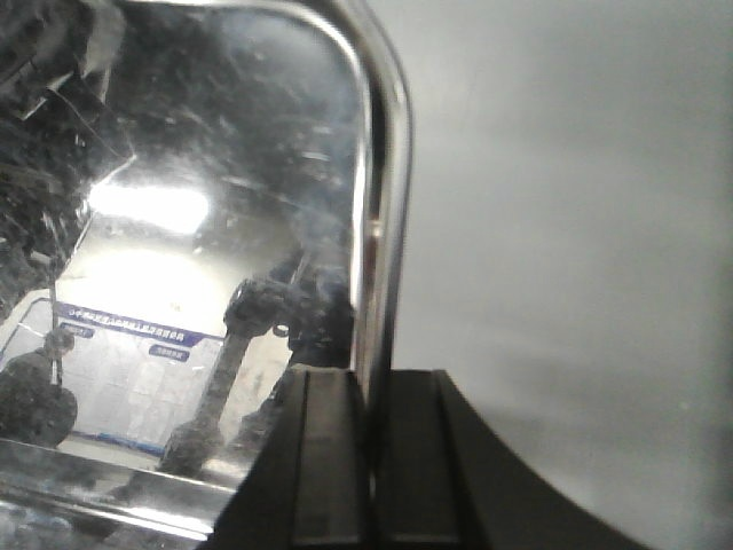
distance camera pixel column 226, row 147
Give it in centimetres. Just the number.
16.9

From this vantage point, how far off is pixel column 306, row 411 in centimetres? Just the number.
9.4

which is nearer, pixel column 410, row 162 or pixel column 186, row 473
pixel column 186, row 473

If I'm looking through this camera, how far away is pixel column 62, row 186 in centimetres? Just the number.
17.5

From the camera, how far is pixel column 67, row 20 in centimetres? Just the number.
16.1

Is pixel column 218, row 512 less than 40 cm out from the lens?
yes

